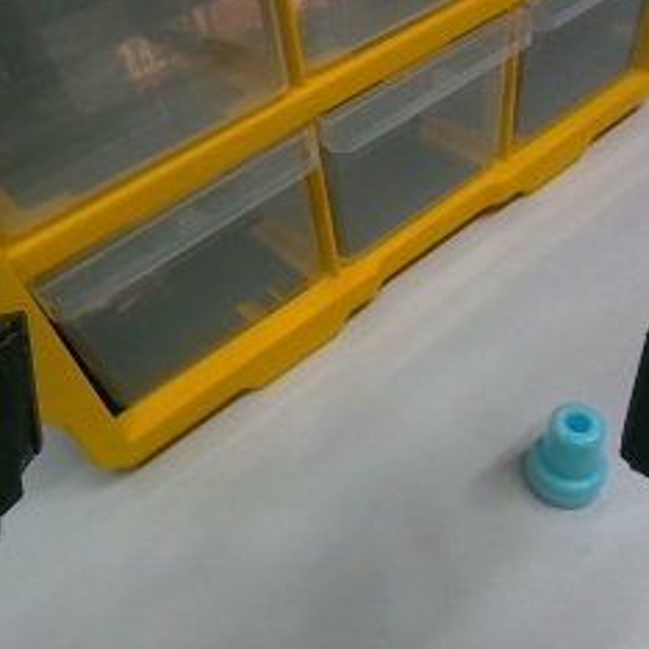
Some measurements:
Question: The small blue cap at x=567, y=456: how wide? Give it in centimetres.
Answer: 2.5 cm wide.

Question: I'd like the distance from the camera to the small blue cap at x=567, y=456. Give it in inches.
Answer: Looks like 7.9 in.

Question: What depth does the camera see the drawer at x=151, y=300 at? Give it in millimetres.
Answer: It's roughly 232 mm from the lens.

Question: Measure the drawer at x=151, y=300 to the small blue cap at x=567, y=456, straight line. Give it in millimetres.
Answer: I'd say 158 mm.

